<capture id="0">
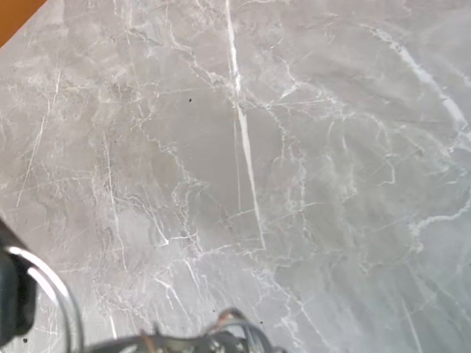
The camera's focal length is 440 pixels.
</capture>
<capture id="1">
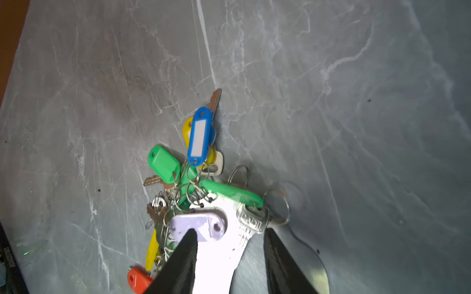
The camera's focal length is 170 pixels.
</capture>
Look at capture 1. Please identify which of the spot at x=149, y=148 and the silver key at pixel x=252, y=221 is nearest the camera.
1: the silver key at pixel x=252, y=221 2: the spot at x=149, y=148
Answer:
1
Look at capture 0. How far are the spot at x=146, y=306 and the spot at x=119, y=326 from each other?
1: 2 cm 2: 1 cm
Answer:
1
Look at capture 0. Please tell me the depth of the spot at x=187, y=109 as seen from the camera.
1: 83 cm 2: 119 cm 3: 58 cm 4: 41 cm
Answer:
4
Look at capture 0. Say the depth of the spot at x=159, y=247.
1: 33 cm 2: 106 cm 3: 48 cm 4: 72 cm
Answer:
1
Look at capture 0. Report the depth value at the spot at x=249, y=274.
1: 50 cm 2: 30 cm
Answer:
2
